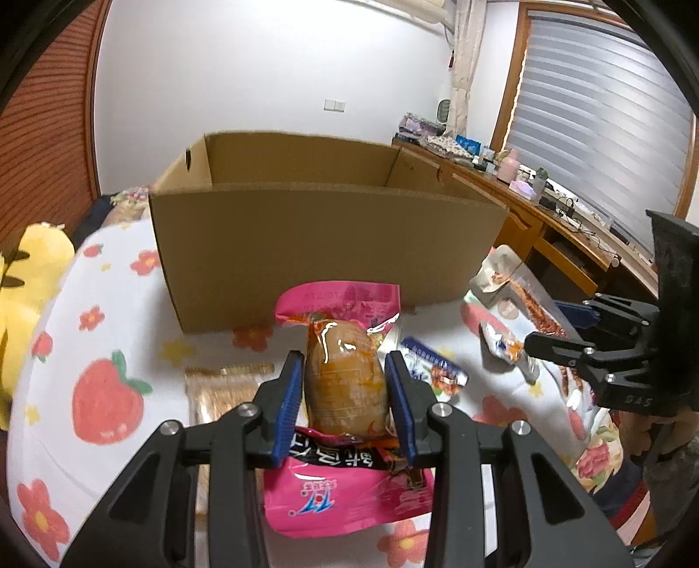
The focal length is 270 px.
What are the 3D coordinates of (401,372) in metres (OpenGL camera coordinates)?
(0.021, -0.032, -0.100)

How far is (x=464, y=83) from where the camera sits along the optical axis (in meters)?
1.525

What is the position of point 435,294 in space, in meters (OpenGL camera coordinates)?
(0.094, -0.006, -0.277)

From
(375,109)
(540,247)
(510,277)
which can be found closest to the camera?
(510,277)

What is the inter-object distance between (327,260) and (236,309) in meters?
0.081

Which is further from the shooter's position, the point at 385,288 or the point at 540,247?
the point at 540,247

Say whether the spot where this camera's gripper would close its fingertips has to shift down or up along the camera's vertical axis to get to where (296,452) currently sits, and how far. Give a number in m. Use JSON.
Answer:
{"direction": "down", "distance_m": 0.028}

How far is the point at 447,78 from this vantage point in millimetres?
1792

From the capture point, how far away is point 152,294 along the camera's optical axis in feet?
0.709

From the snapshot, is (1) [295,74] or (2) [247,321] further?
(1) [295,74]

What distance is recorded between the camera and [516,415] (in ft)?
0.610

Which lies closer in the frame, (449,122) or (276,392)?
(276,392)

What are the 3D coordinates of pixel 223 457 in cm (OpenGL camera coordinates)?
(-3.2, -4.3, -5.4)

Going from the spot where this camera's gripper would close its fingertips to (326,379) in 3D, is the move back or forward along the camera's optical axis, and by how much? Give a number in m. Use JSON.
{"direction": "back", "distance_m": 0.033}

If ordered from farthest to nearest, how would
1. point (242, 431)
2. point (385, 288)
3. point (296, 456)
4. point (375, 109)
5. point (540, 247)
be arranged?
point (375, 109), point (540, 247), point (385, 288), point (296, 456), point (242, 431)

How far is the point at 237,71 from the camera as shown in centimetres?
130.4

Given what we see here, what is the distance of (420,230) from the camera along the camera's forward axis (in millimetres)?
204

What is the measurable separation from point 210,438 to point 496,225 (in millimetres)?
281

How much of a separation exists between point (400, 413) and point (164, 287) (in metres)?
0.253

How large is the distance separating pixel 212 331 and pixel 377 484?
0.578 ft

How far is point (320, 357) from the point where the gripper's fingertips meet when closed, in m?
0.031

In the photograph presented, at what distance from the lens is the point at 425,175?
34.2 centimetres

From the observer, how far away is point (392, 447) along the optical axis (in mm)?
96

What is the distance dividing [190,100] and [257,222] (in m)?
2.028

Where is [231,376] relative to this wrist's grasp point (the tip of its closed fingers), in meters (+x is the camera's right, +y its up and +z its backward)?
(-0.075, -0.022, -0.026)

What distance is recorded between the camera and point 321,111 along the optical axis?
1.763 m

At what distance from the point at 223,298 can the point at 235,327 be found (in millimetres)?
35
